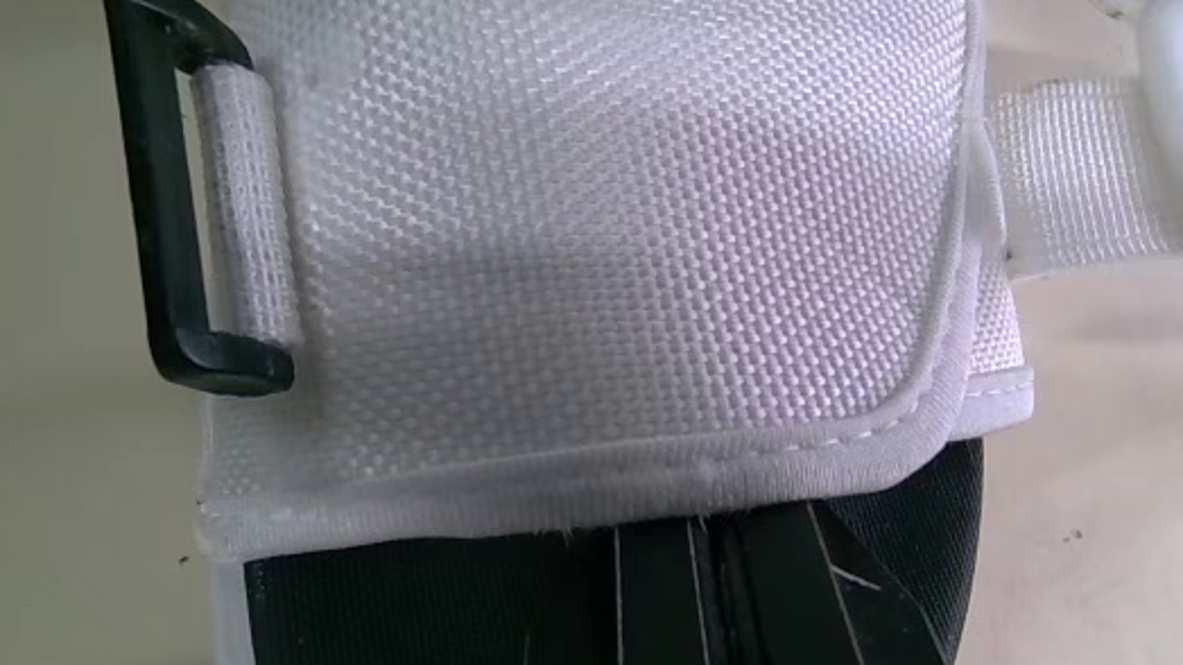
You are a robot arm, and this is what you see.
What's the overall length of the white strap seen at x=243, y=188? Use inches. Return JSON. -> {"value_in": 0.9}
